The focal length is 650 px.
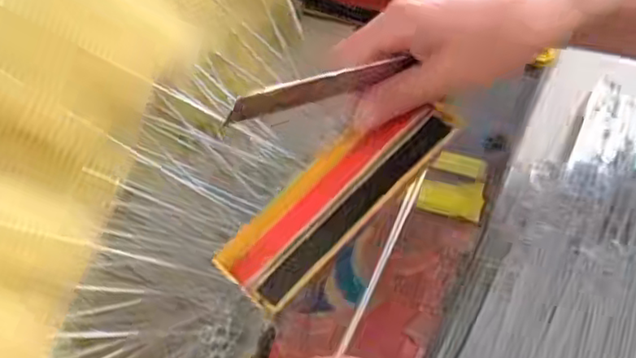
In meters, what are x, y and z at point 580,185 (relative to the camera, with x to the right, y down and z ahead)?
(0.193, 0.004, 0.475)

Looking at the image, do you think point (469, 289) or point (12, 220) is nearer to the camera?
point (12, 220)

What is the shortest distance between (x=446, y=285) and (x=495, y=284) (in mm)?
33

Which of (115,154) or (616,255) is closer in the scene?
(115,154)

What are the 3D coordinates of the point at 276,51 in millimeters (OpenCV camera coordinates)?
(-33, -102, 516)

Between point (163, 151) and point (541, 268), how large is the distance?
0.877 feet

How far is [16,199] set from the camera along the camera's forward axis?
1.106 feet

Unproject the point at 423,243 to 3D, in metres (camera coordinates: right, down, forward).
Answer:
(0.072, 0.044, 0.438)

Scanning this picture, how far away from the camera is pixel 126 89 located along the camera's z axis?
39.5 cm

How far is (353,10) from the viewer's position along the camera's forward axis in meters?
0.59

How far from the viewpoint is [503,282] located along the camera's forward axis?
1.425 feet

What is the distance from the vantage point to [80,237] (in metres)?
0.36

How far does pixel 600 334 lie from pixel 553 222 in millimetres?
81

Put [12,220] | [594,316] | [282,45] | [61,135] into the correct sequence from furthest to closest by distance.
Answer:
[282,45]
[594,316]
[61,135]
[12,220]

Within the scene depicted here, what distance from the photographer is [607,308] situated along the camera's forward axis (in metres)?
0.42

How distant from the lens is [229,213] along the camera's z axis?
1.485ft

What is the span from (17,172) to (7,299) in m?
0.07

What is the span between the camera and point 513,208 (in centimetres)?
45.5

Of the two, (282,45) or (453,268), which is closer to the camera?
(453,268)

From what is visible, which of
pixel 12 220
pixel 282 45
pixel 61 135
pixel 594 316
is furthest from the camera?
pixel 282 45

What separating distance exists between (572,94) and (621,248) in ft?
0.52

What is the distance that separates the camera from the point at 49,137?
1.204 feet

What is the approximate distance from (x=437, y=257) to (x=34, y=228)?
0.825 feet
